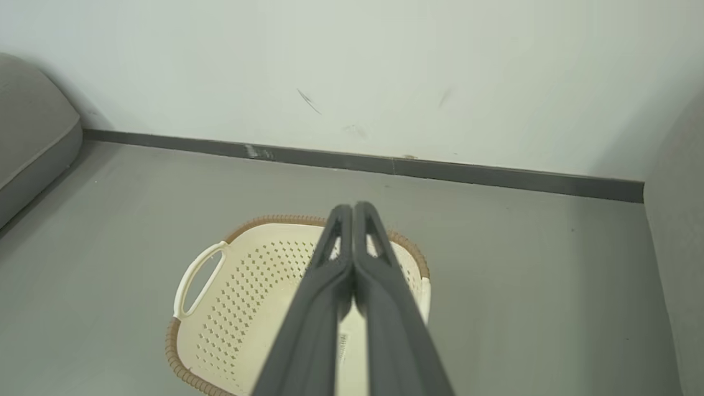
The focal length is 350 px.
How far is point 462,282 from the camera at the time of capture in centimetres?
52.8

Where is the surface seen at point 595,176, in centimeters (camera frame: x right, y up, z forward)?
(37.6, 3.3, 55.5)

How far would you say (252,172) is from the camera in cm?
78.5

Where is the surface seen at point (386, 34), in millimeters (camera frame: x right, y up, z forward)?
(49, 228, 493)

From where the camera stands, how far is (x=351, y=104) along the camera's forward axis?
610mm

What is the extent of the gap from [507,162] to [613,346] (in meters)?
0.30

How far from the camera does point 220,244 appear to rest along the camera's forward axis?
0.46 m

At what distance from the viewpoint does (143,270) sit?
0.64 m

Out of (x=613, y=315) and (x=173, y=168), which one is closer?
(x=613, y=315)

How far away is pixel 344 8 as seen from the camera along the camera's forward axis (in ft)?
1.59

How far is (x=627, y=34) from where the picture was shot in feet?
1.31

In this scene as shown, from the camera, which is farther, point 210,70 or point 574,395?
point 210,70

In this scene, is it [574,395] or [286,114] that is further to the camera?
[286,114]

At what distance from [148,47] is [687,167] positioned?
32.96 inches

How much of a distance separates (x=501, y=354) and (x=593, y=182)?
31.1cm

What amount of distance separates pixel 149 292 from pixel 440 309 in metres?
0.49

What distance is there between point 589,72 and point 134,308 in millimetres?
767

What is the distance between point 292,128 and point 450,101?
31.1 centimetres

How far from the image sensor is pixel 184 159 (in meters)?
0.86

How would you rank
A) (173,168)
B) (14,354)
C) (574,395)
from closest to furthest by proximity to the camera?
(574,395)
(14,354)
(173,168)

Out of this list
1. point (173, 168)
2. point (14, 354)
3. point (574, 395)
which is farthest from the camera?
point (173, 168)

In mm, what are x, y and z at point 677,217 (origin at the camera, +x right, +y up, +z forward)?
(333, -20, 365)

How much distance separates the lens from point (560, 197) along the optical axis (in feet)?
1.97
